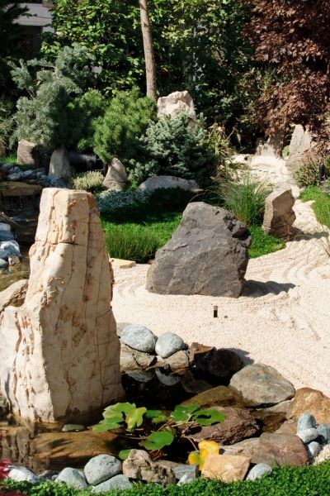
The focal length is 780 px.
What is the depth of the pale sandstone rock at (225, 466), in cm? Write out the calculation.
Opposite edges: (202, 466), (248, 470)
True size: about 33.5 cm
Size in the image = sqrt((248 - 202)^2 + (470 - 466)^2) = 46 px
Distance from the camera = focal length * true size / size in the image = 780 * 33.5 / 46 = 568.0 cm
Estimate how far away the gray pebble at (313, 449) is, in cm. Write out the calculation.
Opposite edges: (313, 441), (313, 458)
True size: about 13.9 cm
Size in the image = 458 - 441 = 17 px
Distance from the camera = focal length * true size / size in the image = 780 * 13.9 / 17 = 637.8 cm
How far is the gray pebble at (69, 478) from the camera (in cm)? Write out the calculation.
Opposite edges: (57, 474), (88, 487)
True size: about 24.0 cm
Size in the image = sqrt((88 - 57)^2 + (487 - 474)^2) = 34 px
Distance from the camera = focal length * true size / size in the image = 780 * 24.0 / 34 = 550.6 cm
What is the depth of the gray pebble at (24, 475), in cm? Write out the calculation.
Opposite edges: (7, 475), (37, 478)
True size: about 21.8 cm
Size in the image = sqrt((37 - 7)^2 + (478 - 475)^2) = 30 px
Distance from the camera = focal length * true size / size in the image = 780 * 21.8 / 30 = 566.8 cm
